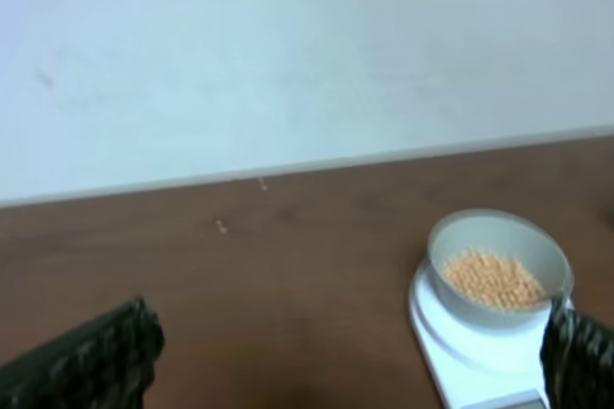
sensor-to-scale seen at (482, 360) distance	33.1 centimetres
TCP advance needed to reach the bowl seen at (488, 231)	27.2 centimetres
the scale left/right of gripper	right
L/R of the bowl seen at (488, 231) w.r.t. gripper	right
the scale vertical offset from gripper line, tool frame	down by 20.2 centimetres
